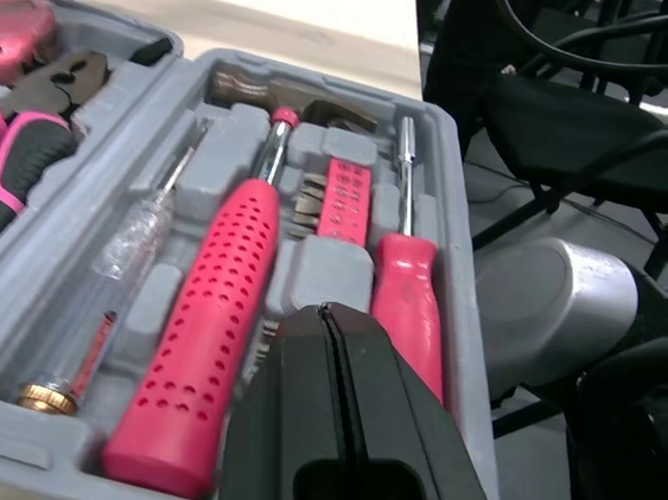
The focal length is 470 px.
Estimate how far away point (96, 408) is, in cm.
10.4
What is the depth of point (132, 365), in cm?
11.2
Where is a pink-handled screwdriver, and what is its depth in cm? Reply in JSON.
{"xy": [405, 306], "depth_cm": 12.9}
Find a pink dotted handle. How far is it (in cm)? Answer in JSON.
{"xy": [163, 446], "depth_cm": 8.9}
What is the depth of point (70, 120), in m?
0.159
